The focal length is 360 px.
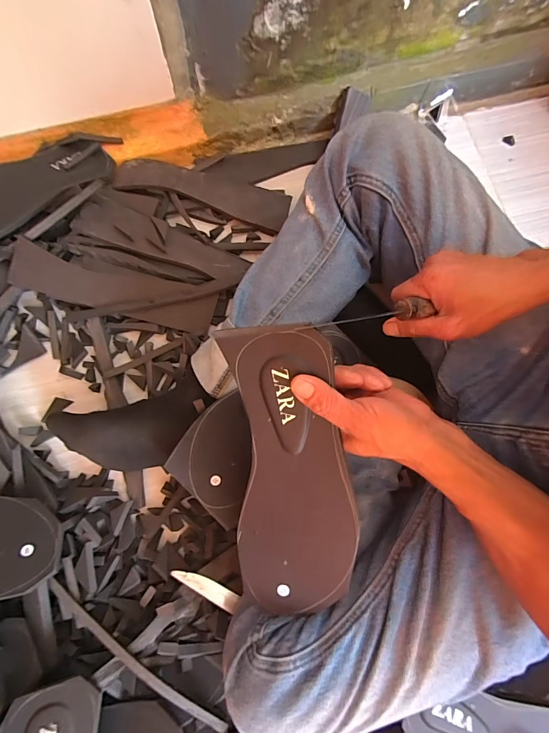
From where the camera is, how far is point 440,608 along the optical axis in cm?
30.7

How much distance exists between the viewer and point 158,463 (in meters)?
0.43

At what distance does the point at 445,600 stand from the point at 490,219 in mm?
370

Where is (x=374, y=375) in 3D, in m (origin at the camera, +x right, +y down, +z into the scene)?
(0.082, 0.008, 0.289)

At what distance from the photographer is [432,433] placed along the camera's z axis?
274 millimetres

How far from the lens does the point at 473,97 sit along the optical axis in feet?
1.97

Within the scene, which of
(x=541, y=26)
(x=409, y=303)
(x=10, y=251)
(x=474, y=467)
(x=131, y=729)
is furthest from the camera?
(x=541, y=26)

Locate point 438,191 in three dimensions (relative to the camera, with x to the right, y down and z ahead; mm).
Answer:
(164, -174, 358)

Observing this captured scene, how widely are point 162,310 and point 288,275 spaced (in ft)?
0.60

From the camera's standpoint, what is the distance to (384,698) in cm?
28.4

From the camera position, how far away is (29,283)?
46.7 cm

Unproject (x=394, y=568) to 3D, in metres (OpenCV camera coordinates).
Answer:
(0.110, 0.185, 0.320)

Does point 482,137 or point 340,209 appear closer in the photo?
point 340,209

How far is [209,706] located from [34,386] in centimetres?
43.2

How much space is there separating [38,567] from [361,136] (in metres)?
0.55

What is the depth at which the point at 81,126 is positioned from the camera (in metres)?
0.52

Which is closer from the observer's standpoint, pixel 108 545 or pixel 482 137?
pixel 108 545

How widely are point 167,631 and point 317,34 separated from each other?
0.78 metres

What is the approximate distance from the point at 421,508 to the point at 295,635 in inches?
6.40

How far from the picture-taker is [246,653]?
11.79 inches

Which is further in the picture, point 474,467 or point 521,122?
point 521,122

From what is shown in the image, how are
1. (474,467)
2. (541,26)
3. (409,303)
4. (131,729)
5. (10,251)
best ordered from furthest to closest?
1. (541,26)
2. (10,251)
3. (131,729)
4. (409,303)
5. (474,467)

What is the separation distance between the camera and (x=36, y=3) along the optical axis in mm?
396
